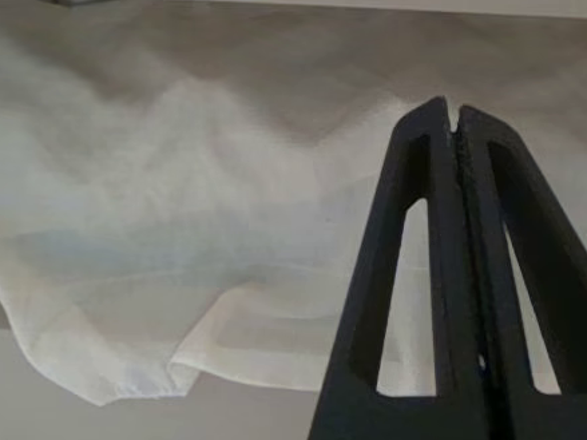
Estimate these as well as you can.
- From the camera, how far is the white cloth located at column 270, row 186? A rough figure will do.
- 0.80 metres
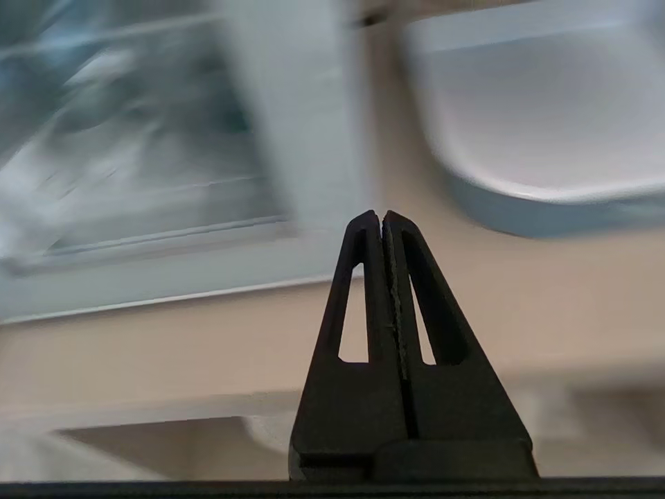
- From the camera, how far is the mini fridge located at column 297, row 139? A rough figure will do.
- 0.29 metres
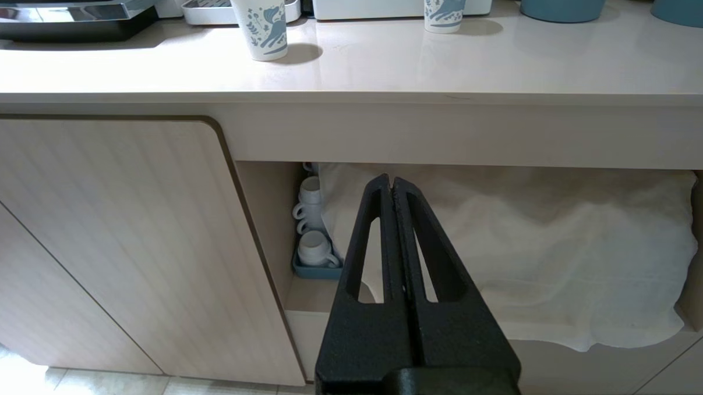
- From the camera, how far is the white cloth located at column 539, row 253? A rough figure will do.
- 0.70 metres
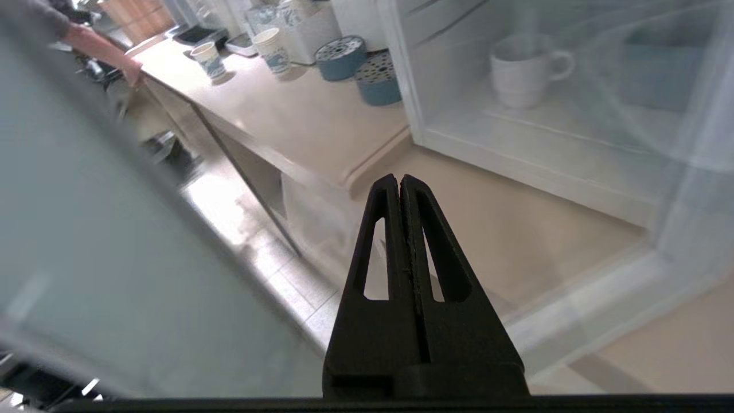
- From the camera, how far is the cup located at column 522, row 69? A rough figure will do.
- 0.46 metres
